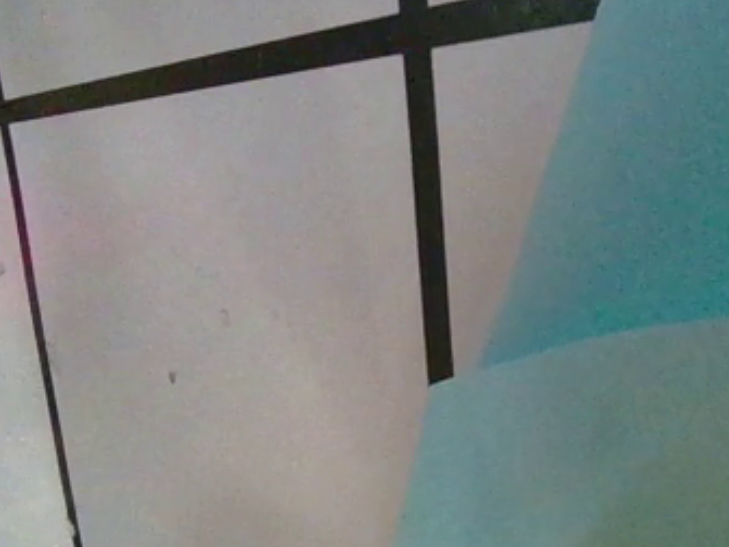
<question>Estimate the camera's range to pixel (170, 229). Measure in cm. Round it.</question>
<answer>13 cm.</answer>
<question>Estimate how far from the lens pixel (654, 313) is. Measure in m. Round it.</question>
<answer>0.07 m.</answer>
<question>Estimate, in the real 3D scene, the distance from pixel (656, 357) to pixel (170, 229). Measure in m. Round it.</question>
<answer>0.08 m.</answer>
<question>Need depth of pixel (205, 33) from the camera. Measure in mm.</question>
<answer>115 mm.</answer>
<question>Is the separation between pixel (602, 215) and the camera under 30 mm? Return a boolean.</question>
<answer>False</answer>
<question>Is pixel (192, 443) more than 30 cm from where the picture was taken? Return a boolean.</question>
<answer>False</answer>
